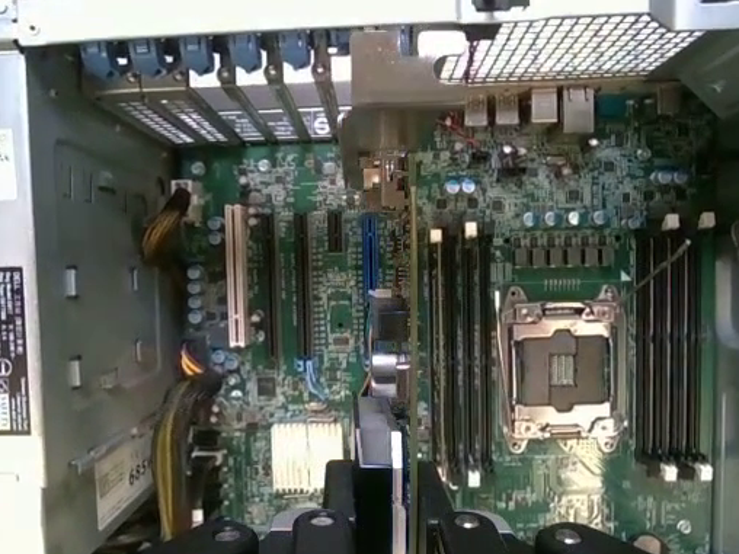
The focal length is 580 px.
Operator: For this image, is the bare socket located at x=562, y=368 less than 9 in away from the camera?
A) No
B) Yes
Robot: A
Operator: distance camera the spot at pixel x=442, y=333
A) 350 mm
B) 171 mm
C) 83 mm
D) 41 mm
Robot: A
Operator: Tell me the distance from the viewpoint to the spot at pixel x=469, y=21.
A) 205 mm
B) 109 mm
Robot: A
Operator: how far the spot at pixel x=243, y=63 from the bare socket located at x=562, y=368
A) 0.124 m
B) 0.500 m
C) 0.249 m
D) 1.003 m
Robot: C
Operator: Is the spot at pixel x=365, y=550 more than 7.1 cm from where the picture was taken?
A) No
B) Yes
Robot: B
